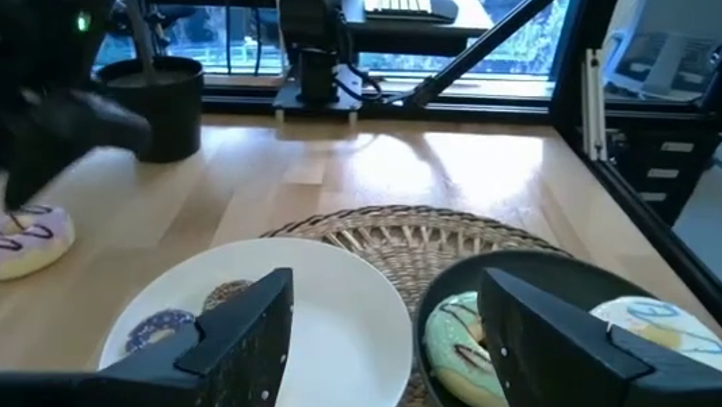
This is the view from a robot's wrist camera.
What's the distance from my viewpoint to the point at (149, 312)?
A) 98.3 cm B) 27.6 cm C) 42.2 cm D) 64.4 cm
B)
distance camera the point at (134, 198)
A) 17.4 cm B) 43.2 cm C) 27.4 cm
B)
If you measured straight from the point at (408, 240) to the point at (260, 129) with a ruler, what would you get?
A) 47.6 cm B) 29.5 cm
B)
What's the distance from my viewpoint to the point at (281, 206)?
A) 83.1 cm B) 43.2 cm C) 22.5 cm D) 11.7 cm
B)
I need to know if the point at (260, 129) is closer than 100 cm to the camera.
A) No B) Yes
B)
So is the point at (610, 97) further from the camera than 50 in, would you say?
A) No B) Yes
A)
